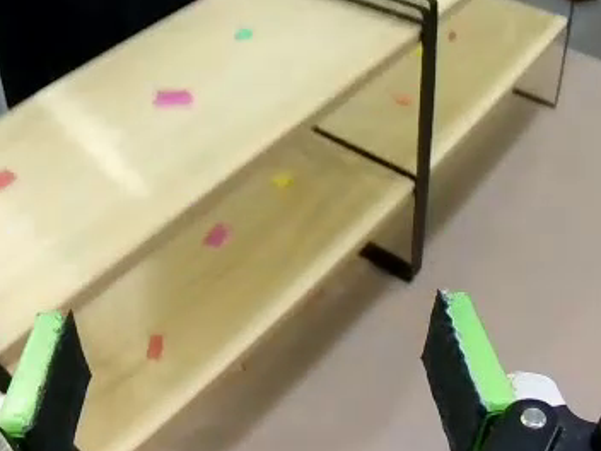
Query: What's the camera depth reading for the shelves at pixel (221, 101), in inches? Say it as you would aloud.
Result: sixteen inches
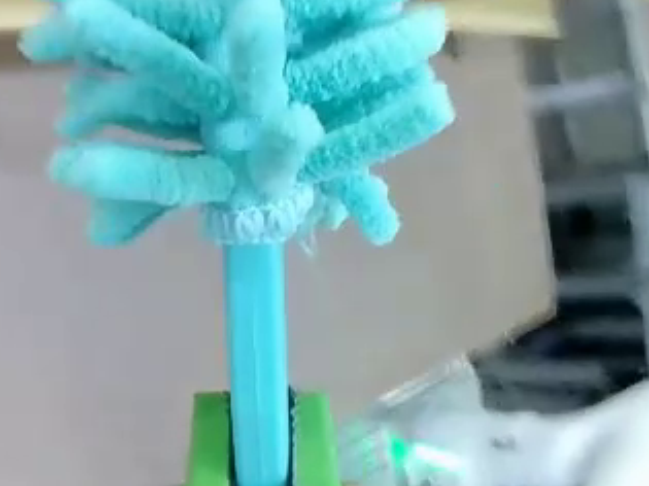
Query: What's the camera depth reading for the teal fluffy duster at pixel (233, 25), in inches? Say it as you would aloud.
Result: four inches
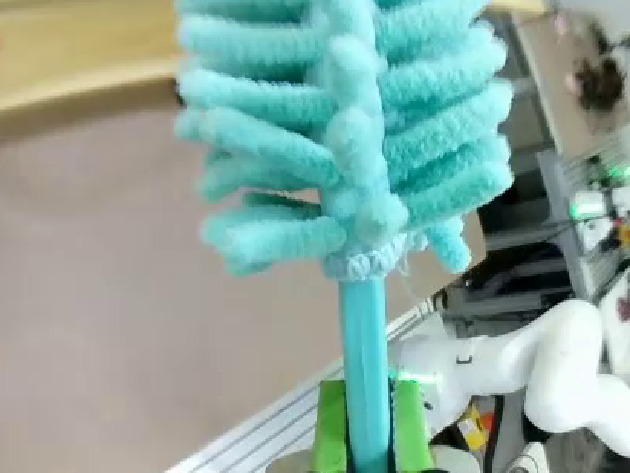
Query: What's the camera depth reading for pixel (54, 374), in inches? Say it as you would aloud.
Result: twenty-one inches
